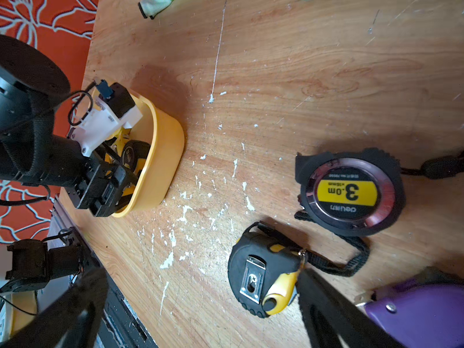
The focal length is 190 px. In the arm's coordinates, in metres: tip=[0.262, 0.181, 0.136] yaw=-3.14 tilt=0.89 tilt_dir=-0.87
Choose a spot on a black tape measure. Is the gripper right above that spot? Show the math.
Black tape measure: pixel (351, 198)
Where the gripper would land: (275, 249)
Offset right in the picture ≈ 0.058 m
Offset up in the picture ≈ 0.039 m
Picture right, in the arm's axes = (cos(yaw), sin(yaw)) = (cos(-3.14), sin(-3.14)) = (-1.000, -0.002)
Picture up, in the arm's axes = (-sin(yaw), cos(yaw)) = (0.002, -1.000)
Move = offset right × picture right + offset up × picture up = 0.058 × (-1.000, -0.002) + 0.039 × (0.002, -1.000) = (-0.058, -0.039) m
Goal = tip + move = (0.262, 0.181) + (-0.058, -0.039) = (0.204, 0.142) m
Length of the move = √((-0.058)² + (-0.039)²) = 0.070 m
Lined up (within 0.02 m)? 0.070 ≥ 0.02, so no
